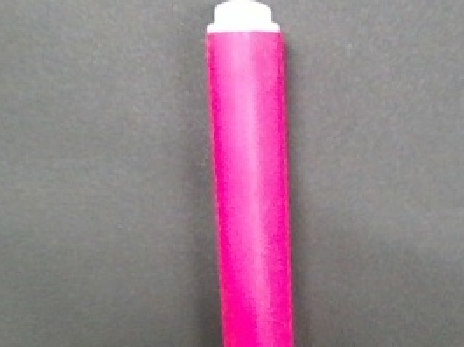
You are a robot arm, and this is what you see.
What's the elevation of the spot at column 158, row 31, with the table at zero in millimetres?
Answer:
0
